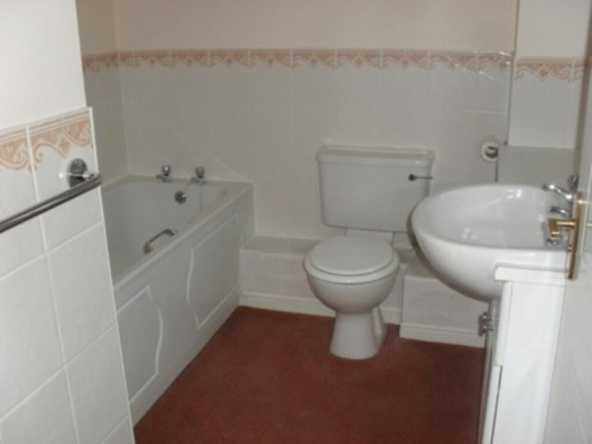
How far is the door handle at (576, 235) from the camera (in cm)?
93.0
